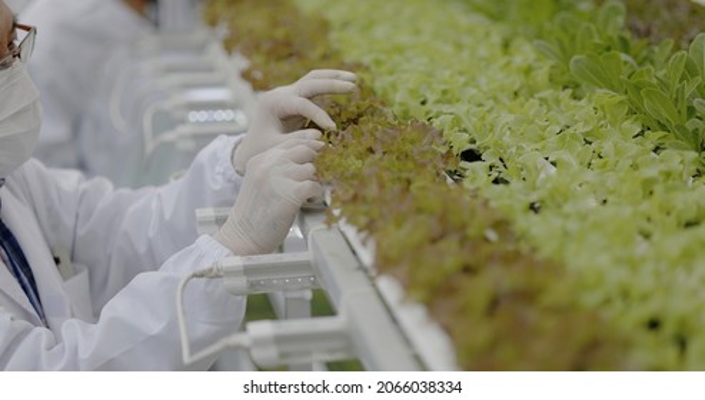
Which is nearer in depth, the lab coat sleeve at pixel x=130, y=216 or the white latex glove at pixel x=291, y=112? -> The white latex glove
Wider than 0.9 feet? I mean the lab coat sleeve at pixel x=130, y=216. Answer yes or no. -> No
